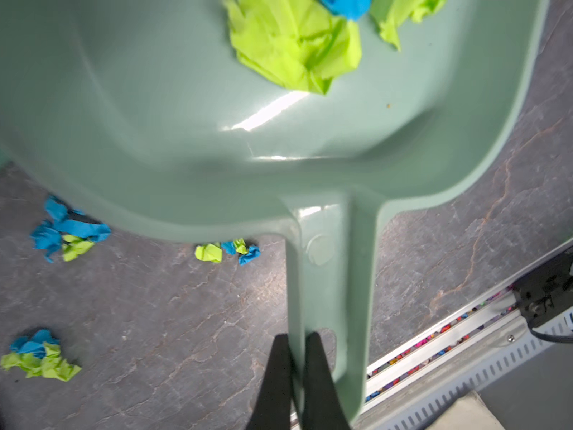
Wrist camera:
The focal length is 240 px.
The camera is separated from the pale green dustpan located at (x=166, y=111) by 2.7 inches.
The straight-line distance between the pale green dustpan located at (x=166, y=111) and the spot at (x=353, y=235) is 2.6 inches.
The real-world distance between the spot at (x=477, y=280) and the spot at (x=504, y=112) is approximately 12.0 inches.
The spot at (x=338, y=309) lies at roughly 3.4 inches from the camera.
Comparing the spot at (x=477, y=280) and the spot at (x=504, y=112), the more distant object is the spot at (x=477, y=280).
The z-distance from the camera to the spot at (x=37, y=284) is 10.1 inches.
